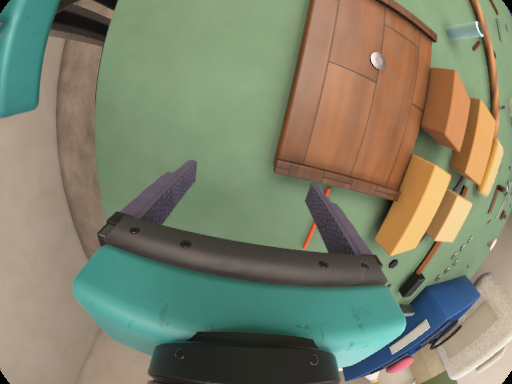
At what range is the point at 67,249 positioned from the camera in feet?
3.78

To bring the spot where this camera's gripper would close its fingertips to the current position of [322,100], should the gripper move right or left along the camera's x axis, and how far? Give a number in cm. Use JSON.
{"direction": "right", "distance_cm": 9.2}

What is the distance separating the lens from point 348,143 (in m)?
0.24

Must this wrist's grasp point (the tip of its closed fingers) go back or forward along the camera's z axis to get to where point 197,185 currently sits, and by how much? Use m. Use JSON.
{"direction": "forward", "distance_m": 0.091}

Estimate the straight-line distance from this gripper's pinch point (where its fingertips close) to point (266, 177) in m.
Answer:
0.09

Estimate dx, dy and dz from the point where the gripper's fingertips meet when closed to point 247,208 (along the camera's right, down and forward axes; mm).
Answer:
(-11, 39, 108)

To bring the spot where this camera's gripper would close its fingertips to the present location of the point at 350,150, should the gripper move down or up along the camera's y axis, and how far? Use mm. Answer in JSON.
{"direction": "up", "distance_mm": 49}

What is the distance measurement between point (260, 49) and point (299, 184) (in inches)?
8.50

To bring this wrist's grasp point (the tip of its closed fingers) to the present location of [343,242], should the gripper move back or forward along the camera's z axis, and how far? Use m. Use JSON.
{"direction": "back", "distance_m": 0.090}

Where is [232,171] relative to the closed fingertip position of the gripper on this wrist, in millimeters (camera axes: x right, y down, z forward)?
(-33, -20, 81)

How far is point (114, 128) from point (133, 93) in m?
0.07

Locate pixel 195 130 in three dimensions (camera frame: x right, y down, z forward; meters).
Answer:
(-0.090, -0.092, 0.261)

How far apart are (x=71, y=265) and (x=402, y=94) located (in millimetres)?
2566

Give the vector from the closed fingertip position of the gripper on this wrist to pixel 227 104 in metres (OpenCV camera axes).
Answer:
(-0.037, -0.113, 0.038)

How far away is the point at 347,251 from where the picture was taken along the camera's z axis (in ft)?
0.36

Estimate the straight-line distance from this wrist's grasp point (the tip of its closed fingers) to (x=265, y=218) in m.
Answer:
0.13

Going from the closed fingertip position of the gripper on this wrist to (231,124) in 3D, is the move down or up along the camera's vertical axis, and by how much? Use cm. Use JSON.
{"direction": "up", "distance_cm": 8.6}

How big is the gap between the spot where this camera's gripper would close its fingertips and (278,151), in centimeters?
7.2

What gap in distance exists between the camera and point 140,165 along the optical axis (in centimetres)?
28.3

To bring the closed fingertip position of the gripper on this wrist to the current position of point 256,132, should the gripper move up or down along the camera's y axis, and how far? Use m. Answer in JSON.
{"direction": "up", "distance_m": 0.075}
